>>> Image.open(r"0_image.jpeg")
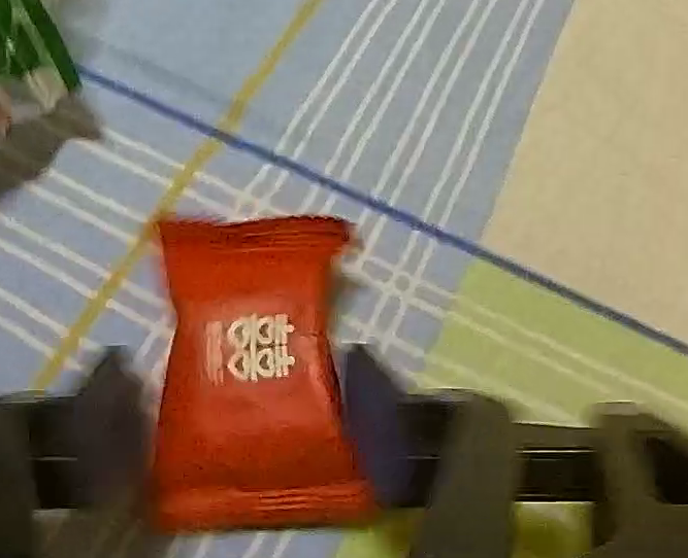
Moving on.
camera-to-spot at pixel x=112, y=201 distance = 7 inches
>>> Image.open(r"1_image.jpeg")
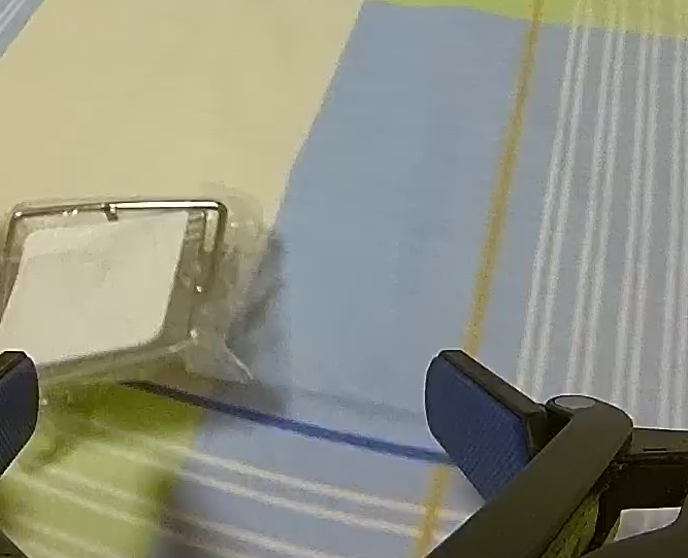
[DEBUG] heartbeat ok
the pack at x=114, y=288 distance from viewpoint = 8 inches
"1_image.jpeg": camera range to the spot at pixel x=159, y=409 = 9 inches
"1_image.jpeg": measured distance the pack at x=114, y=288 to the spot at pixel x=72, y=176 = 3 inches
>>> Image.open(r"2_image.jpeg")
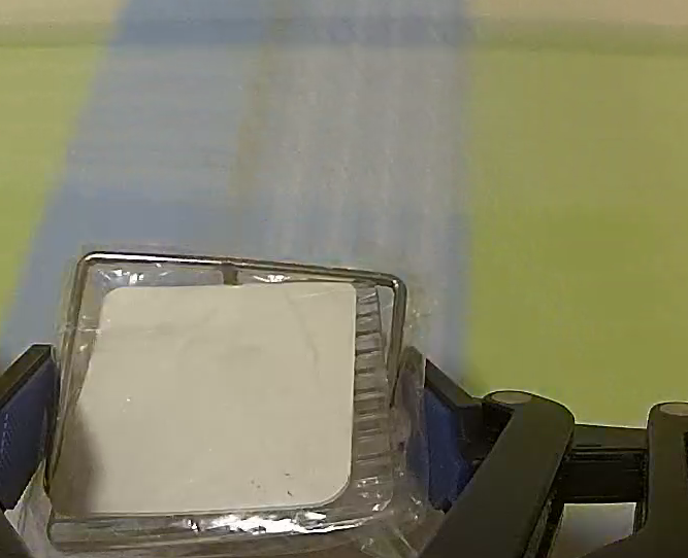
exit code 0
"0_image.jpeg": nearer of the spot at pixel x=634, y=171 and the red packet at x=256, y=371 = The red packet at x=256, y=371
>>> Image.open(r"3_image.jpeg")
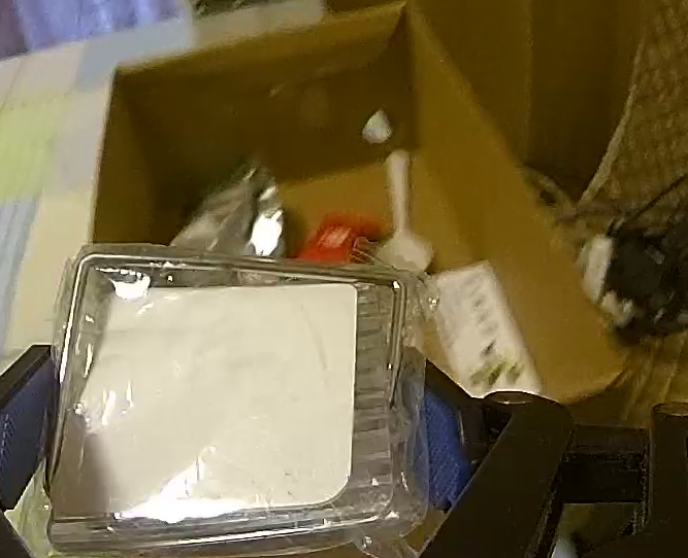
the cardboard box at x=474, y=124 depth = 17 inches
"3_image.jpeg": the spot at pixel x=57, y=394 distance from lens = 5 inches
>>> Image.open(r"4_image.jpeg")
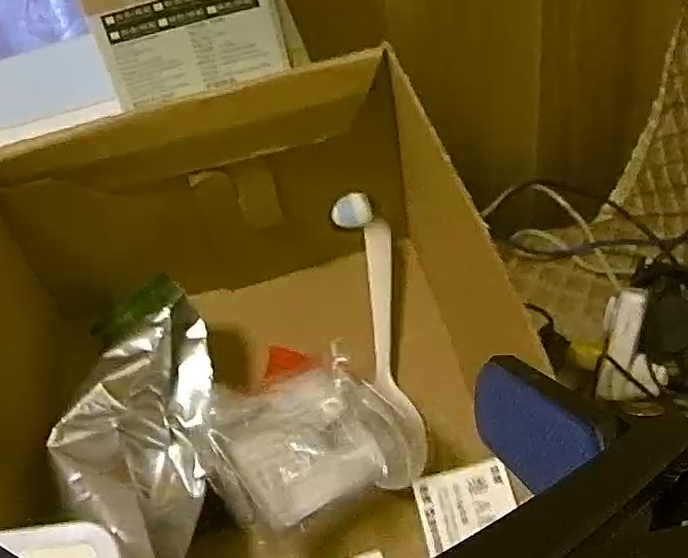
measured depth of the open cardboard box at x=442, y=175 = 12 inches
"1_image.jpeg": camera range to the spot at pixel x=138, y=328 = 7 inches
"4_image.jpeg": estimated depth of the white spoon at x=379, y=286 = 16 inches
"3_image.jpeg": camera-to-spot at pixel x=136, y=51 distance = 31 inches
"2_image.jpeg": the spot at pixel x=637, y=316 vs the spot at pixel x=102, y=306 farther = The spot at pixel x=637, y=316
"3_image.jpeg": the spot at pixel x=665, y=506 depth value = 3 inches
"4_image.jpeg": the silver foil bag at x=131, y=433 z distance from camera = 13 inches
